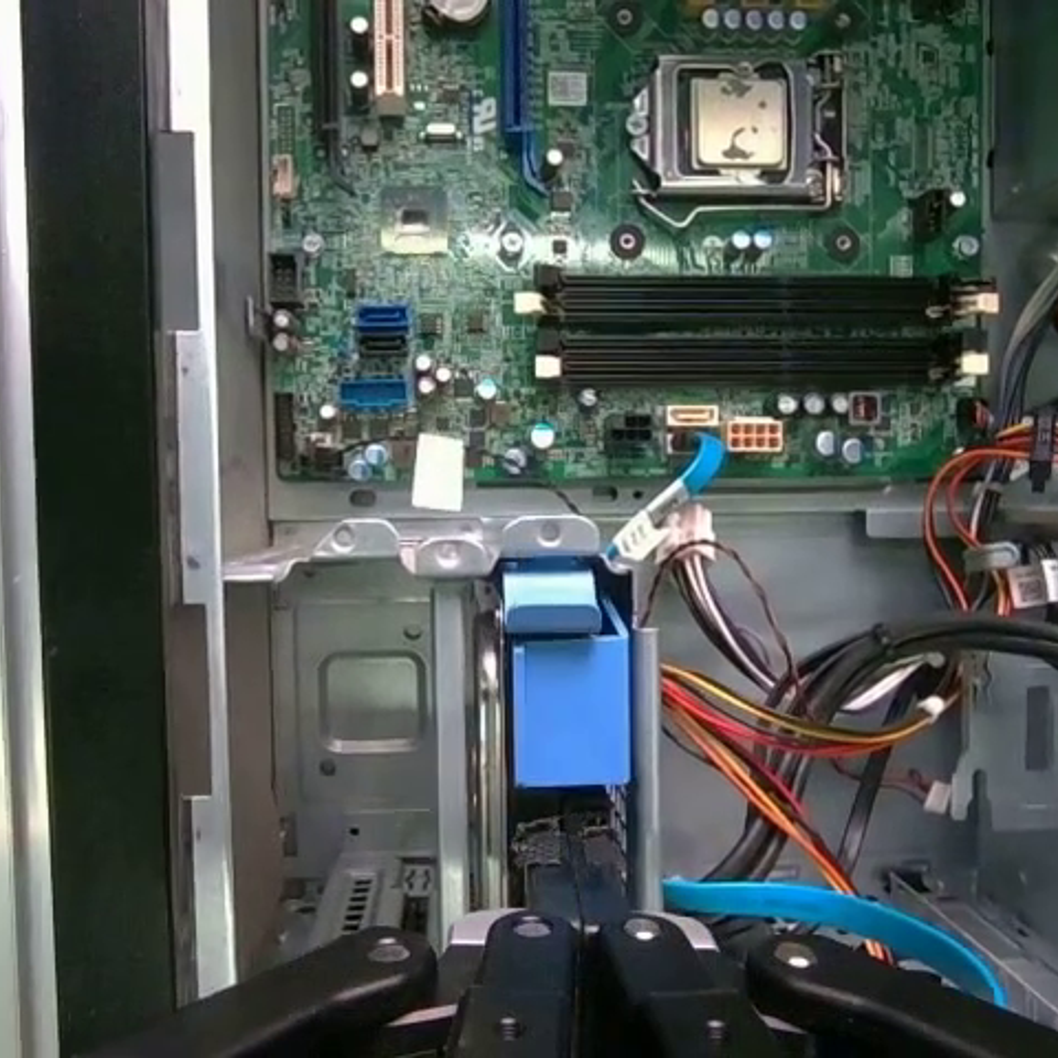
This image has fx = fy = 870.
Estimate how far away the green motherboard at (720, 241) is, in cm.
29.7
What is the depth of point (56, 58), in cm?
13.2
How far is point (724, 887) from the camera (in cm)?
21.0
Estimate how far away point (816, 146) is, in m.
0.293
